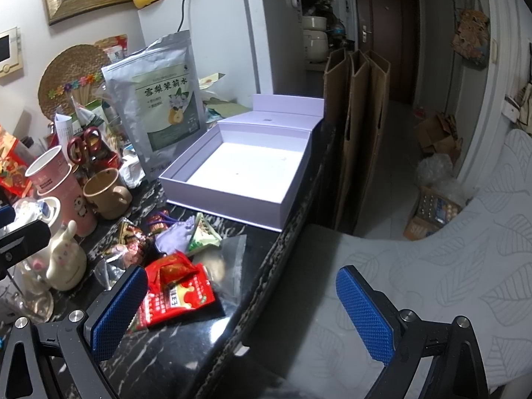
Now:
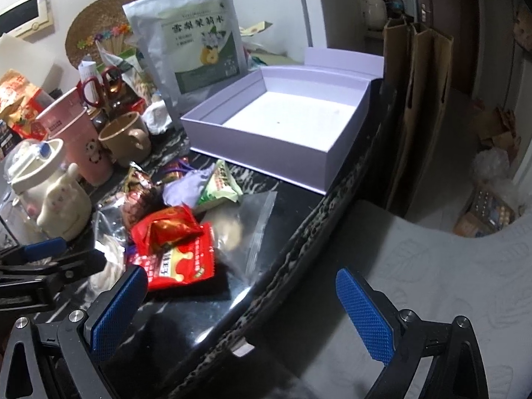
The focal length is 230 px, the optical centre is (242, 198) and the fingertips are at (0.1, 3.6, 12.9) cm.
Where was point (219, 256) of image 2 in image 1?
[214, 286]
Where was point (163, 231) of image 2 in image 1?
[169, 273]
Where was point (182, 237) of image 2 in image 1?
[183, 276]
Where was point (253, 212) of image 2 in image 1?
[231, 251]
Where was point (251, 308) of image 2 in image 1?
[242, 319]
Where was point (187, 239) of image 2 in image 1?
[187, 277]
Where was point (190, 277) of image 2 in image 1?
[196, 303]
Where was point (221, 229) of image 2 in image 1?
[210, 267]
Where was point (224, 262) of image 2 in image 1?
[216, 290]
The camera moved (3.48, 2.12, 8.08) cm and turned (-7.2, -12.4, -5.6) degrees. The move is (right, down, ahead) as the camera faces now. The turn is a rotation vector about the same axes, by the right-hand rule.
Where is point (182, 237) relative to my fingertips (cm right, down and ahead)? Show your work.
Match in image 1: (183, 276)
Lens distortion: too large to triangulate
Depth ~ 20.5 cm
Right of the camera ~ -5.6 cm
Down from the camera ~ 3.6 cm
Offset = (right, down, depth) - fingertips = (-5.6, 3.6, 20.5) - (0.1, 3.6, 12.9) = (-5.7, 0.0, 7.6) cm
Between the fingers? no
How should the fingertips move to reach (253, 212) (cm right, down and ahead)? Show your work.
Match in image 1: (231, 251)
Lens distortion: small
Without the rotation = (231, 251) rotated by (7.2, 12.4, 5.6) degrees = (277, 223)
Disparity in x = 277 - 253 = 24 px
Pixels from centre = 277 - 242 = 35 px
Depth = (focal length * move right - pixels from centre * move ahead) / disparity = (230 * 3.48 - 35 * 8.08) / 24 = (800.4 - 282.8) / 24 = 517.6 / 24 = 21.6 cm
Right of the camera = (x - centre x) * depth / focal length = (253 - 242) * 21.6 / 230 = 1.0 cm
Down from the camera = (y - centre y) * depth / focal length = (212 - 198) * 21.6 / 230 = 1.3 cm
Offset = (right, down, depth) - fingertips = (1.0, 1.3, 21.6) - (0.1, 3.6, 12.9) = (0.9, -2.3, 8.7) cm
Between the fingers? no
